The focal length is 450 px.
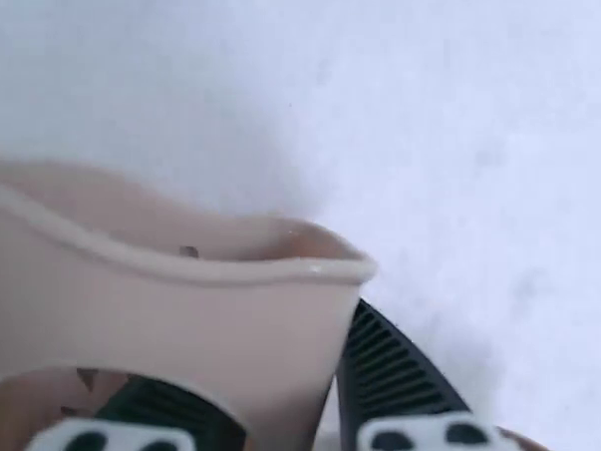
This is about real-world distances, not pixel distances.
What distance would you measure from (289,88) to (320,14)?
0.072ft

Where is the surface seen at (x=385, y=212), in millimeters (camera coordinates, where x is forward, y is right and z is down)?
(139, 26, -4)

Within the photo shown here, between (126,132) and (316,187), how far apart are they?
0.198 feet

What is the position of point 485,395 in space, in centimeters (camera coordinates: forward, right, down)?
(14.9, 6.2, 5.7)

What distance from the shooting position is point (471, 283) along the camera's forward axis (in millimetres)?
143

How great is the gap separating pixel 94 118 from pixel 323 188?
0.073 metres

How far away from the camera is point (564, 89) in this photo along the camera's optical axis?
0.133 metres

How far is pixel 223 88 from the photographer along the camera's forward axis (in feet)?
0.440

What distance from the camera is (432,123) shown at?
13.4cm

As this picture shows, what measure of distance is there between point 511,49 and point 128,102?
115 mm

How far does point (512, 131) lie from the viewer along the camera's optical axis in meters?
0.135

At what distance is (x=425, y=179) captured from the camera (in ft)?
0.451

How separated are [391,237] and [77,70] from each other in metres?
0.108

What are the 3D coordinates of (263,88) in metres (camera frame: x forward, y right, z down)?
(0.133, -0.011, -0.040)

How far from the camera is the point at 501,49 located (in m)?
0.131

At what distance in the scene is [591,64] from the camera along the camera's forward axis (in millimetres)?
131

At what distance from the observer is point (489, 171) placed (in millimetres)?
137

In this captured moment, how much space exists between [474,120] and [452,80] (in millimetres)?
14
